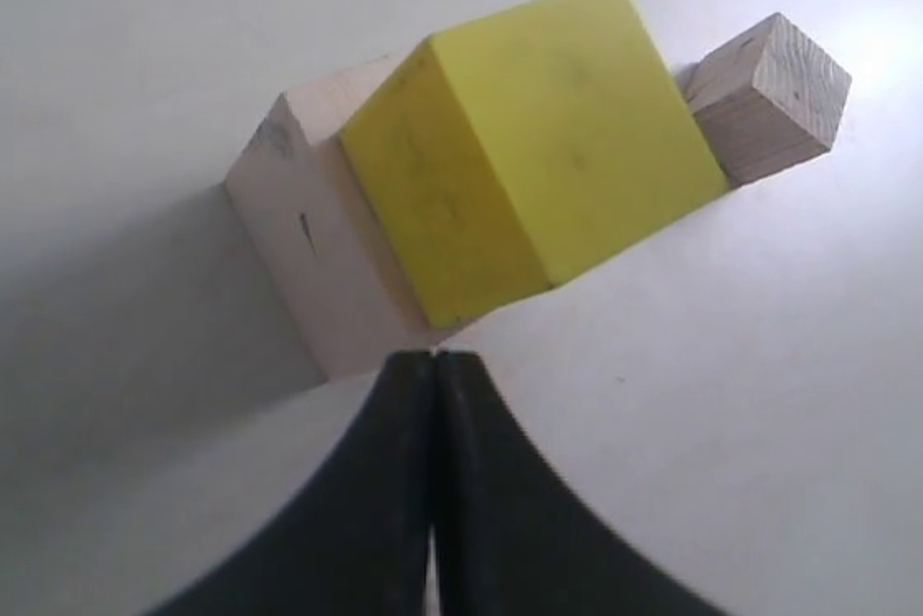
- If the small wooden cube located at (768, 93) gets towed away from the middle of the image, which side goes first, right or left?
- right
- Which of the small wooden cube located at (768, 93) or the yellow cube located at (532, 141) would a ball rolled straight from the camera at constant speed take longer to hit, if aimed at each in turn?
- the small wooden cube
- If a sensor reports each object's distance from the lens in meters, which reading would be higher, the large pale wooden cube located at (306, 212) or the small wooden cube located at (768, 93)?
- the small wooden cube
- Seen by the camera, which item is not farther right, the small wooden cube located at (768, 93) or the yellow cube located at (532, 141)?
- the yellow cube
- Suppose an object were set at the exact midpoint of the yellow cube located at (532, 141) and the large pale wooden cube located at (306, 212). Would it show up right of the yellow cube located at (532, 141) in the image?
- no
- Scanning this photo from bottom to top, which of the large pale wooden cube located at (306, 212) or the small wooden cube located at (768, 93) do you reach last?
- the small wooden cube
